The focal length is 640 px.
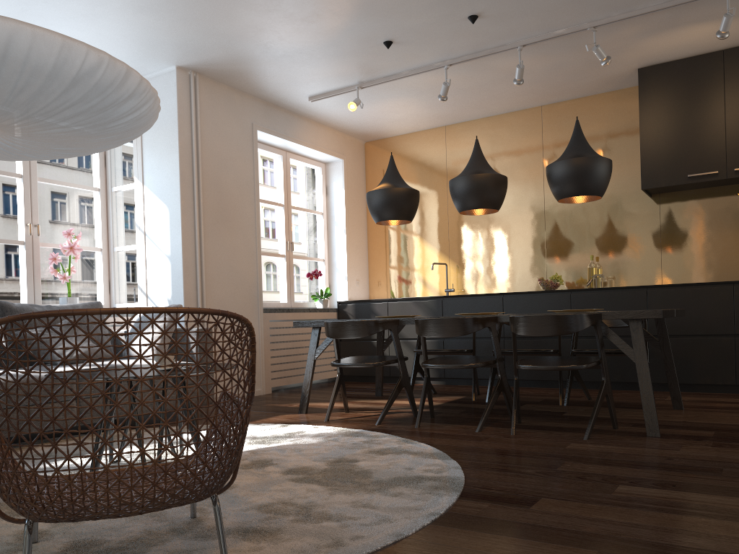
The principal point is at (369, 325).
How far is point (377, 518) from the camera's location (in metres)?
2.13

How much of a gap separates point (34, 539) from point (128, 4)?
359cm

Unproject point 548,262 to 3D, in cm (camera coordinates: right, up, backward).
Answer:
(181, 64, -647)

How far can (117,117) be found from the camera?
2.53 meters

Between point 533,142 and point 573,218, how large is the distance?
35.6 inches

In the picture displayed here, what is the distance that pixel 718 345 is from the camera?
506cm

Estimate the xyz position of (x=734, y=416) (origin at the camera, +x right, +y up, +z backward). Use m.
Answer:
(2.27, -0.57, -3.97)

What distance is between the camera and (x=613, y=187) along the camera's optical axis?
6.12 m

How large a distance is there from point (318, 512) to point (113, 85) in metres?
1.71

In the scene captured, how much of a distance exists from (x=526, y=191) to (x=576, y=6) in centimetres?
233

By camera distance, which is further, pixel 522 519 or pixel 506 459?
pixel 506 459

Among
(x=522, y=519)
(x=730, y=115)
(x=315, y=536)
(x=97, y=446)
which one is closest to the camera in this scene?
(x=315, y=536)

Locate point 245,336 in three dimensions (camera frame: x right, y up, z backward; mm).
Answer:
(-331, -31, -1698)

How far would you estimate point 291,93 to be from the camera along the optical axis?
590 centimetres

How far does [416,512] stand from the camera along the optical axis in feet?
7.14

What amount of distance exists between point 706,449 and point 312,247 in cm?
5154

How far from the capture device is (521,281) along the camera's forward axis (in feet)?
21.7

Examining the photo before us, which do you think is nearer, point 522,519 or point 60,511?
point 60,511

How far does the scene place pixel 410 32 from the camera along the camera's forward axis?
4726 mm

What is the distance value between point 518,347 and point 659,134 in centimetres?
219

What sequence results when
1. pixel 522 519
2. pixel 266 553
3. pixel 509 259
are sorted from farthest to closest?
pixel 509 259
pixel 522 519
pixel 266 553

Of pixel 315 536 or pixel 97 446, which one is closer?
pixel 315 536

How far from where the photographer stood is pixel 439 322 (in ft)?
12.3
